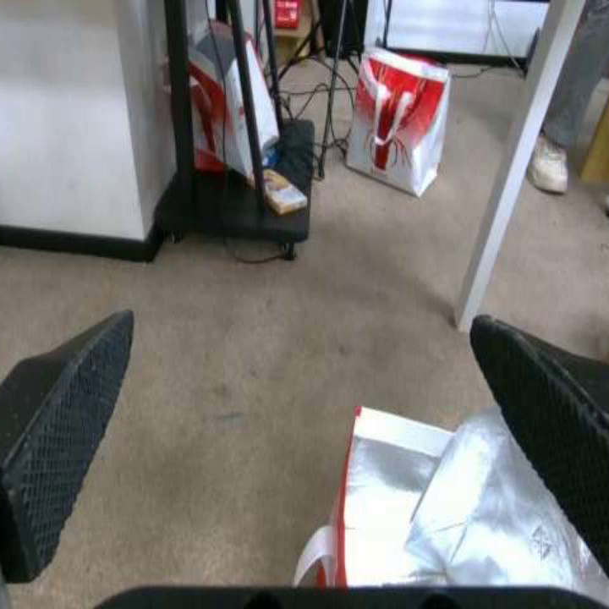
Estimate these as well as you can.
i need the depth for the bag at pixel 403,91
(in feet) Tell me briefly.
Close to 4.2 feet.
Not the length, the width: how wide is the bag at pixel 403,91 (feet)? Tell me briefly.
Roughly 1.0 feet.
